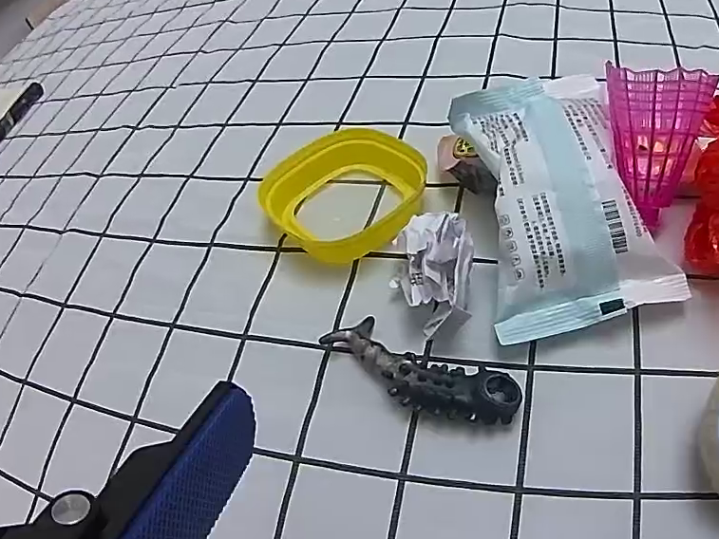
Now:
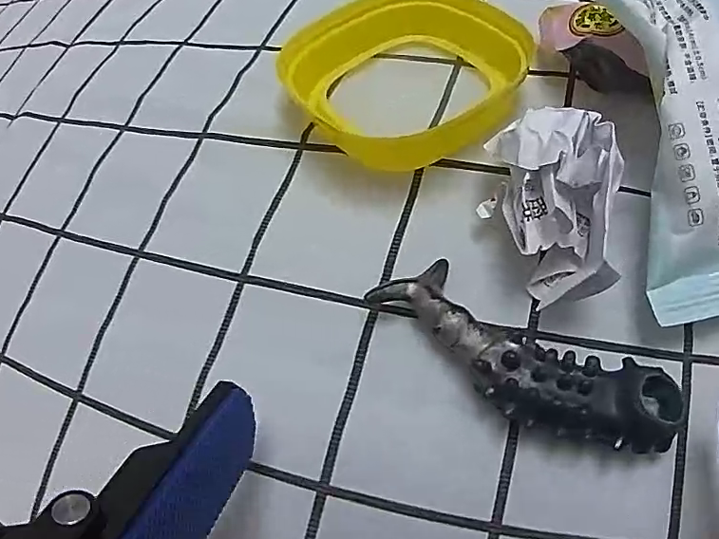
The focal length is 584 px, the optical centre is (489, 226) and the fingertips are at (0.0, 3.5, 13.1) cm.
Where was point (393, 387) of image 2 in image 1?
[339, 397]
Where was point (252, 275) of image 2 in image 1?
[250, 334]
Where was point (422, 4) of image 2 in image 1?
[357, 142]
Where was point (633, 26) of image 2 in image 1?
[480, 151]
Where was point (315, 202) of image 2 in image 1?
[289, 285]
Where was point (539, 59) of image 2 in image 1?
[437, 175]
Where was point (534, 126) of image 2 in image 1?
[414, 227]
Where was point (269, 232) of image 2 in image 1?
[260, 307]
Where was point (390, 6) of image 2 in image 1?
[336, 144]
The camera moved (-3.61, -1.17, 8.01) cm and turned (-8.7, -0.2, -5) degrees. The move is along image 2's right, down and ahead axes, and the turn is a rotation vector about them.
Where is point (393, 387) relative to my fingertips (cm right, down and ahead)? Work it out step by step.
Match in image 1: (339, 397)
Lens distortion: small
Without the rotation = (339, 397) rotated by (8.7, 0.2, 5) degrees = (336, 291)
Disparity in y = 291 − 387 = -96 px
Pixels from centre = 291 − 226 = 65 px
Depth = (focal length × move down − pixels from centre × move ahead) ÷ disparity = (584 × (-1.17) − 65 × 8.01) ÷ (-96) = (-683.28 − 520.65) ÷ (-96) = -1203.93 ÷ (-96) = 12.5 cm
Right of the camera ≈ -2.1 cm
Down from the camera ≈ 3.6 cm
Offset = (right, down, depth) − fingertips = (-2.1, 3.6, 12.5) − (0.0, 3.5, 13.1) = (-2.1, 0.1, -0.6) cm
Between the fingers? maybe
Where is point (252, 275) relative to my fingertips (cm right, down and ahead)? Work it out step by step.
Match in image 1: (250, 334)
Lens distortion: too large to triangulate
Depth by eye ≈ 14.9 cm
Right of the camera ≈ -6.4 cm
Down from the camera ≈ 1.3 cm
Offset = (right, down, depth) − fingertips = (-6.4, 1.3, 14.9) − (0.0, 3.5, 13.1) = (-6.4, -2.2, 1.8) cm
Between the fingers? no
